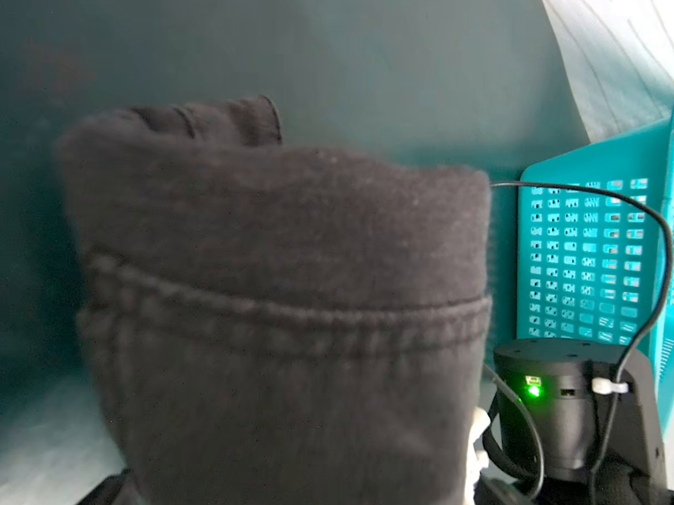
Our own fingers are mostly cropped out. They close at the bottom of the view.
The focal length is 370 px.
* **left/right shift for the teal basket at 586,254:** right: 21.5 centimetres
